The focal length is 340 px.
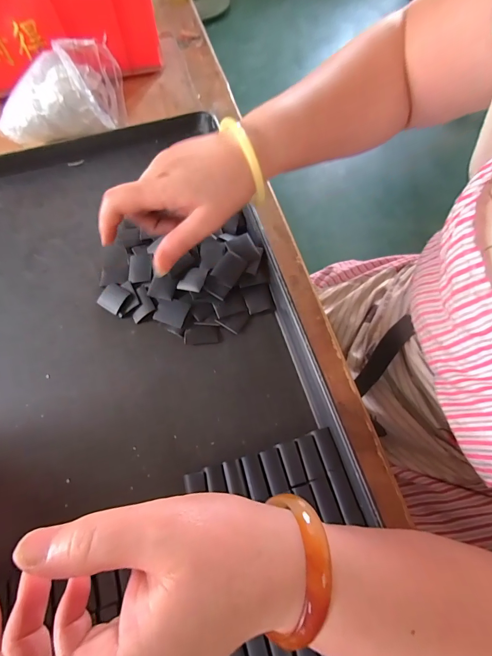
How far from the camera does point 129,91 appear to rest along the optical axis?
1.632 feet

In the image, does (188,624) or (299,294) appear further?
(299,294)

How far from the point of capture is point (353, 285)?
1.501 ft

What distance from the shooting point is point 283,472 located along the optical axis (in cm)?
25.9

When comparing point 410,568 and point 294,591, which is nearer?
point 294,591

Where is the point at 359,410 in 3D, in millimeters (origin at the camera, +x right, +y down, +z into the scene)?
(105, 77, 311)

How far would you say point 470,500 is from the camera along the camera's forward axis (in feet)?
1.071

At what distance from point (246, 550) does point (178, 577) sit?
0.029m

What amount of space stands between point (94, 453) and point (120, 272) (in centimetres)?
17.8

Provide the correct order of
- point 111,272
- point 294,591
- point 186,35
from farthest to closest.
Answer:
point 186,35 > point 111,272 > point 294,591

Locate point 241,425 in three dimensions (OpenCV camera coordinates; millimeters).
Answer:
(-3, 84, 289)

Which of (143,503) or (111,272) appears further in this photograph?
(111,272)

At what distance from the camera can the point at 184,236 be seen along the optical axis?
0.863 ft

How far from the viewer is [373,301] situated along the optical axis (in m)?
0.448

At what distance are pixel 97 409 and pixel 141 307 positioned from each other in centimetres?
10.1

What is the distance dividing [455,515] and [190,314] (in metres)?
0.324

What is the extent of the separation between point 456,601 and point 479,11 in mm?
362

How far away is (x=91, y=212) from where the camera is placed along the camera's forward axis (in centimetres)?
39.1

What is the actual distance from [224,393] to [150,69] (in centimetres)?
51.3

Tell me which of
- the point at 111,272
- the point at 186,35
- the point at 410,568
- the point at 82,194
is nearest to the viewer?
the point at 410,568

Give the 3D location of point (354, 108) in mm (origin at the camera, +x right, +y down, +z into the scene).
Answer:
(92, -185, 285)

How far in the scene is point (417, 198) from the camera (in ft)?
4.338

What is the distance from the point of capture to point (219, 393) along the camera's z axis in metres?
0.301
